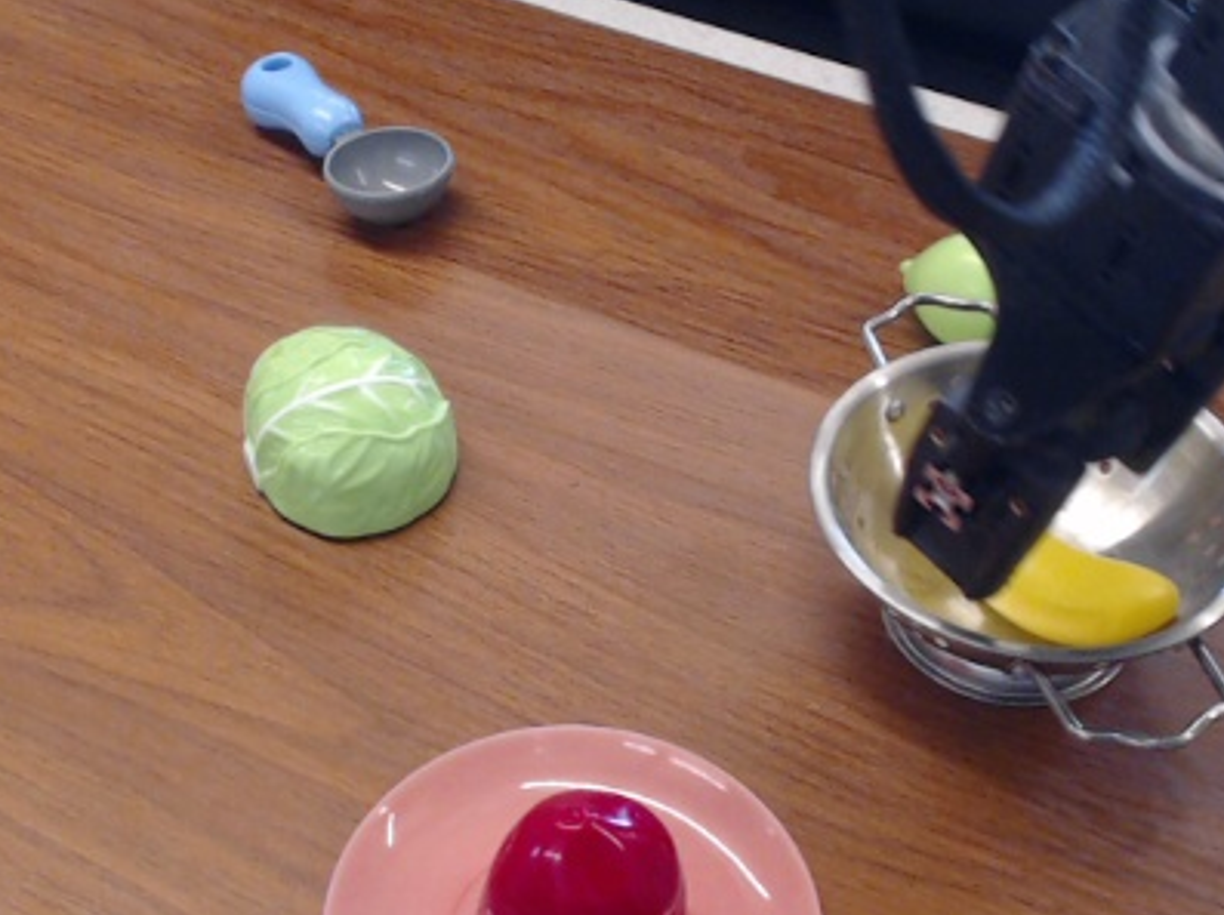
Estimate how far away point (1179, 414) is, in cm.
39.1
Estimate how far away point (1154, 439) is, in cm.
40.0
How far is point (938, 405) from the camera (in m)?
0.34
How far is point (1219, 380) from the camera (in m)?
0.38
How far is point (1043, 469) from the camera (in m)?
0.34
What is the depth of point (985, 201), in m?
0.34
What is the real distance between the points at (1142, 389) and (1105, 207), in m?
0.08
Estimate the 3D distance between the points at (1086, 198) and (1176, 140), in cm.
2.4
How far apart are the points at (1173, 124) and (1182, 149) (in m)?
0.006
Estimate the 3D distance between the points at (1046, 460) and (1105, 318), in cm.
2.7
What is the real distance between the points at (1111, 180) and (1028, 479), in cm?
5.4
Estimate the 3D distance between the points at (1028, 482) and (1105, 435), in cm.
8.3
